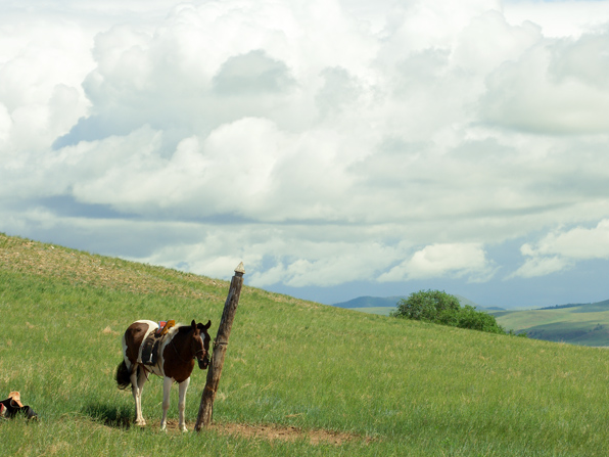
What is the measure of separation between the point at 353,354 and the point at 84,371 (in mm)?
13113

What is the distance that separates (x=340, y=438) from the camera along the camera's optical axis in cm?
1351

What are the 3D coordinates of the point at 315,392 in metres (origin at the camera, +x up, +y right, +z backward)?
(-4.32, 0.29, -17.81)

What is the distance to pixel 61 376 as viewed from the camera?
15783 millimetres

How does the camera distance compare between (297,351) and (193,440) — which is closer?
(193,440)

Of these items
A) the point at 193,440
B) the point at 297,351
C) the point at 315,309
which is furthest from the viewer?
the point at 315,309

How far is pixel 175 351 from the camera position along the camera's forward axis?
12.7 m

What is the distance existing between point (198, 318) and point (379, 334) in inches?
418

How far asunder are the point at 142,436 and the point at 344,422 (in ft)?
16.0

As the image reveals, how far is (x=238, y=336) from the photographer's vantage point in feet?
97.3

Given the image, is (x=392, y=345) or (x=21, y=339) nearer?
(x=21, y=339)

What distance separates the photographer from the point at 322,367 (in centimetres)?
2242

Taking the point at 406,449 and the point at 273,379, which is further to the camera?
the point at 273,379

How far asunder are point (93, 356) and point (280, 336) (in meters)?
12.5

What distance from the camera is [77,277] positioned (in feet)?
148

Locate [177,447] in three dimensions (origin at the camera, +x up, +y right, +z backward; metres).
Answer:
(-3.32, -1.92, -10.33)

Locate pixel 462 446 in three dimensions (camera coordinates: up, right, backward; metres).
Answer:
(-4.35, 3.15, -13.32)

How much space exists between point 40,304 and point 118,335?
339 inches

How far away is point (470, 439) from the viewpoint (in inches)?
556

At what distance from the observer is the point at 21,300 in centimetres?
3294

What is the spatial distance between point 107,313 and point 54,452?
2475cm

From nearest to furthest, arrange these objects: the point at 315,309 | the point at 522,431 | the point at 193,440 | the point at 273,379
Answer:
the point at 193,440 → the point at 522,431 → the point at 273,379 → the point at 315,309

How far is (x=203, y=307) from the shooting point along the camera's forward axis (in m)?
40.1
